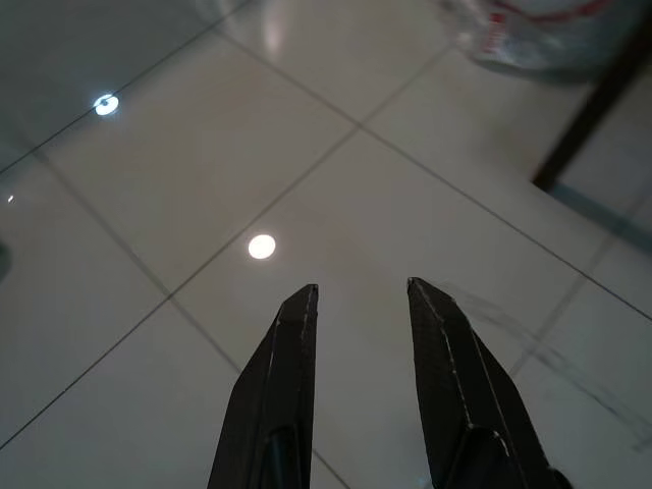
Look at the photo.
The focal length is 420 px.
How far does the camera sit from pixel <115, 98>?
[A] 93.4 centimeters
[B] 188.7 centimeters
A

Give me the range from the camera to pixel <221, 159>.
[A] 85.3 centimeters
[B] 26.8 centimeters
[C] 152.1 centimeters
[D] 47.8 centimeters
A

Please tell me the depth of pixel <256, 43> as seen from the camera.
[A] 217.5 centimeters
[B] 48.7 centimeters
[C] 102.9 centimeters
C

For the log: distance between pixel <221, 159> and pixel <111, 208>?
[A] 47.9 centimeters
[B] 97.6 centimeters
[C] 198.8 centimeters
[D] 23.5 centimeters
D

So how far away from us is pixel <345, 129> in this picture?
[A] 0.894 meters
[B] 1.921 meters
A

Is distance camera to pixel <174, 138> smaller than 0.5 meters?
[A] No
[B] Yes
A

